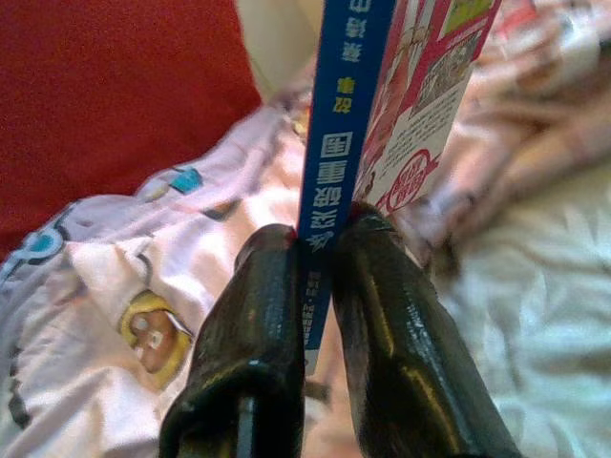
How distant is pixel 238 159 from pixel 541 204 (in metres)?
0.369

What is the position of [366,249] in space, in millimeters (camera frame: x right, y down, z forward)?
(12, 5, 77)

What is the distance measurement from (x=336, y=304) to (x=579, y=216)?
0.649ft

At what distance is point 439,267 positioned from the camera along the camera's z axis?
23.3 cm

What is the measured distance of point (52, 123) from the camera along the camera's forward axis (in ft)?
1.510

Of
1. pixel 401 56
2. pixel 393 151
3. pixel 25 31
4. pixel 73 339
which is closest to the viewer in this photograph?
pixel 401 56

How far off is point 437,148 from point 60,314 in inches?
12.59

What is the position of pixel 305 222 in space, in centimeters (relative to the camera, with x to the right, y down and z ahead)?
(0.0, -0.1, 8.2)

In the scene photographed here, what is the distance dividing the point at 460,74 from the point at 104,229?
1.127 feet

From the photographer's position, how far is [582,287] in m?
0.188

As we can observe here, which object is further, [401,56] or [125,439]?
[125,439]

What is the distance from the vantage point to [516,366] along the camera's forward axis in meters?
0.179

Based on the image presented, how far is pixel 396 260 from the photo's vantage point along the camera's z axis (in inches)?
2.85

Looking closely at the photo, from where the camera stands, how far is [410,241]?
213 millimetres

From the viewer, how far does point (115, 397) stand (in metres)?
0.261

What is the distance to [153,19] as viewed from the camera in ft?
1.731

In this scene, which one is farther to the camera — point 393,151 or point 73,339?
point 73,339

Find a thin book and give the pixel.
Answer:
[382,104]
